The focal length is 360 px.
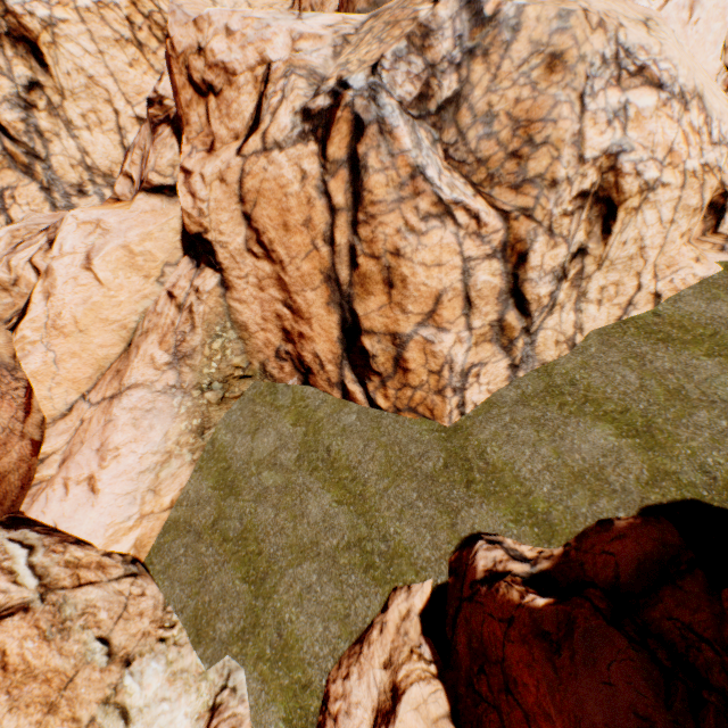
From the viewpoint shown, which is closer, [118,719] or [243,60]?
[118,719]

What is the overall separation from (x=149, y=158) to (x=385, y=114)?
411 inches

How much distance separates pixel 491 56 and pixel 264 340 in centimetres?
933

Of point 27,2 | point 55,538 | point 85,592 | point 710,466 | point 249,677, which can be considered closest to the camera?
point 710,466

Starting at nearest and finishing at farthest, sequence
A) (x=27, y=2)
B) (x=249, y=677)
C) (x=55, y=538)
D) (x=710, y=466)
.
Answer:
(x=710, y=466) → (x=249, y=677) → (x=55, y=538) → (x=27, y=2)

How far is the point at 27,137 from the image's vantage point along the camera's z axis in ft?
61.1

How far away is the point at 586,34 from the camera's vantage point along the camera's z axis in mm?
7215

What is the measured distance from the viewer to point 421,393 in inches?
391

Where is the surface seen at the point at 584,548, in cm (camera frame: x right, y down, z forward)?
(434, 364, 717)

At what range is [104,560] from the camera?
31.9 feet

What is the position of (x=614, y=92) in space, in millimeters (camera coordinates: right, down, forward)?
(5128, -5546, 7441)

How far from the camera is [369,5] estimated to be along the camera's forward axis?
15.7 m

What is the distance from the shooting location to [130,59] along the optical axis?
61.0 ft

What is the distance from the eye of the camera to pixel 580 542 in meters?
7.31

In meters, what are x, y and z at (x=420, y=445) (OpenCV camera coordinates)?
(1.51, 2.18, 9.76)

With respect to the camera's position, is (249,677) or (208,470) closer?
(249,677)

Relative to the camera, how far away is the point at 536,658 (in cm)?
570

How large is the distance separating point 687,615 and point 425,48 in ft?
39.5

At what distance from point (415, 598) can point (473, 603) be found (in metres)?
1.22

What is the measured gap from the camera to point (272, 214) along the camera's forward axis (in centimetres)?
975

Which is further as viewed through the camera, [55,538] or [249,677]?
[55,538]

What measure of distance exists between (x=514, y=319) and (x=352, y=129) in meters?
5.80

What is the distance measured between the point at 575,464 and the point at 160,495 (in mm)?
11342
